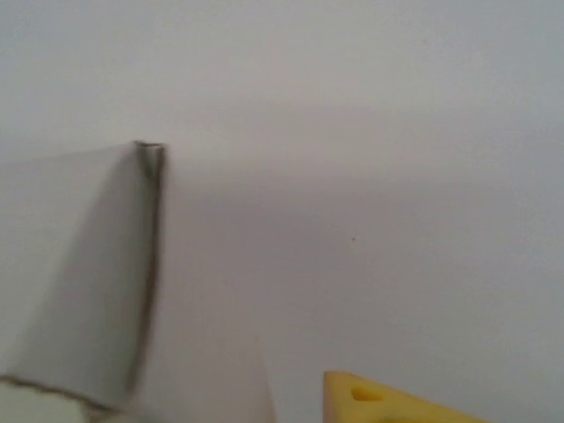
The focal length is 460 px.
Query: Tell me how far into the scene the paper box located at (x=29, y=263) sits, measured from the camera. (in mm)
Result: 255mm, roughly.
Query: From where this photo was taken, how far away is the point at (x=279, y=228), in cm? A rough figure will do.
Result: I'd say 24cm.
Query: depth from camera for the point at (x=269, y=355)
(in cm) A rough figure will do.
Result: The camera is 21cm from the point at (x=269, y=355).
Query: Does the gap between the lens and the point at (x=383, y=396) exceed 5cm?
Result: yes
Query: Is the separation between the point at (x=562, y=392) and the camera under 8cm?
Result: no
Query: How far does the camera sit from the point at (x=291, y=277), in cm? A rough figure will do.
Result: The point at (x=291, y=277) sits about 23cm away.
